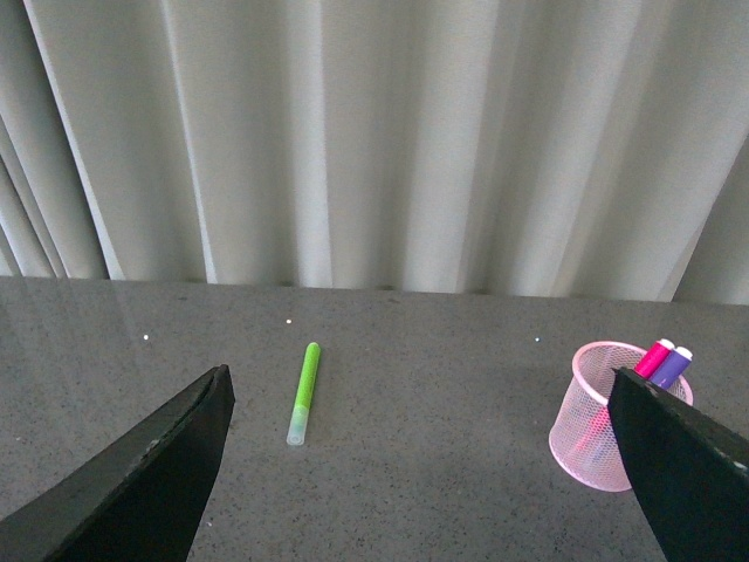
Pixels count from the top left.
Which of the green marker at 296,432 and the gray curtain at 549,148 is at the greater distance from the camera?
the gray curtain
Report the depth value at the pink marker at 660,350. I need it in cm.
About 32.5 cm.
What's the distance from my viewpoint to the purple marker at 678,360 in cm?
It's about 31.9 cm away.
